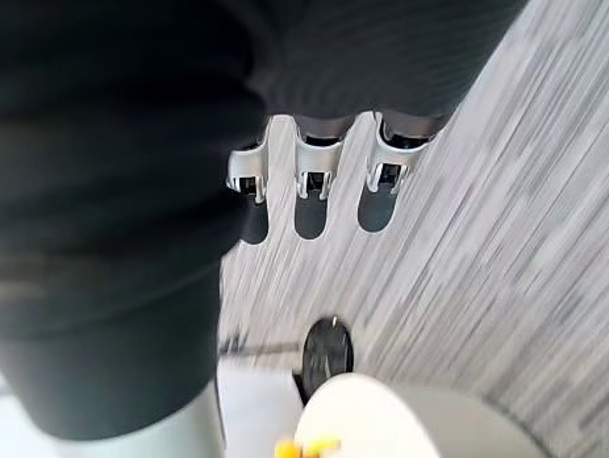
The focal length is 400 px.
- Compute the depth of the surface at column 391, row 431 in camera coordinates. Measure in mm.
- Roughly 633 millimetres from the viewpoint.
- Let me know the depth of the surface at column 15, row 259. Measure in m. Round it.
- The camera is 0.05 metres from the surface at column 15, row 259.
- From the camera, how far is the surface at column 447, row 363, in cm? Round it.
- I'd say 90 centimetres.
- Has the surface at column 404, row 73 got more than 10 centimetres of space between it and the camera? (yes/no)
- No.
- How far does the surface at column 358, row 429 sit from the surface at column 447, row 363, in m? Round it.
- They're about 0.30 metres apart.
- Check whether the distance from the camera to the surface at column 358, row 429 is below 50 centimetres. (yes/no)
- No.
